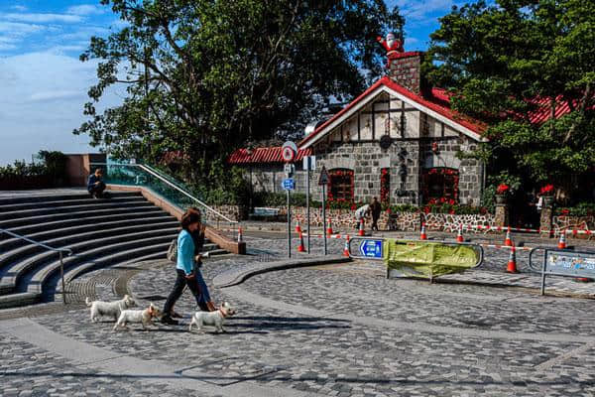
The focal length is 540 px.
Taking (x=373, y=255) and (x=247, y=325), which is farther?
(x=373, y=255)

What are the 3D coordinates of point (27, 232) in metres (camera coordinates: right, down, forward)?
(-7.43, 0.94, 14.82)

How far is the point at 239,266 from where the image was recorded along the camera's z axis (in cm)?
1497

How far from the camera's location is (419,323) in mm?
9266

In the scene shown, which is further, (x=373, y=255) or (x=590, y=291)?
(x=373, y=255)

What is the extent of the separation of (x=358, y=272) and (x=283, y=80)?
21499 mm

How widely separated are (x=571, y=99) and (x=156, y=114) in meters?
22.4

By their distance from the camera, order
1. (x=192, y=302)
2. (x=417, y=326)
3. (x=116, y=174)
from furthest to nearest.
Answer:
(x=116, y=174) > (x=192, y=302) > (x=417, y=326)

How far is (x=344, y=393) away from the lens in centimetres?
602

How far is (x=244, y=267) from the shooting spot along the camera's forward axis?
14.6 meters

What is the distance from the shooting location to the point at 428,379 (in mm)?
6430

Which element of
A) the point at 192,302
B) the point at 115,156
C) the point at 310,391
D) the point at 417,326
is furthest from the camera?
the point at 115,156

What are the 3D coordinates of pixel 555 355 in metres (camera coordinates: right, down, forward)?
(3.56, 2.17, 7.43)

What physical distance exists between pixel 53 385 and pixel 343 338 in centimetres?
405

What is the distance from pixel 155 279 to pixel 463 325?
7376mm

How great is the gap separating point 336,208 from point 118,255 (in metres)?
14.5

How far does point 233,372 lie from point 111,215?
12712 mm

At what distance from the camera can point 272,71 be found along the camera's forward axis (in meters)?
32.3

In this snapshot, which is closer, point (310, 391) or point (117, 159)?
point (310, 391)

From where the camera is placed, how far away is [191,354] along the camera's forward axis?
744 centimetres

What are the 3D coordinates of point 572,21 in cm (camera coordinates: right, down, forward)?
(1039, -668, 2034)

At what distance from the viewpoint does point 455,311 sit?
10.2m

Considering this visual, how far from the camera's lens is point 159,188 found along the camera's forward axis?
20.6m
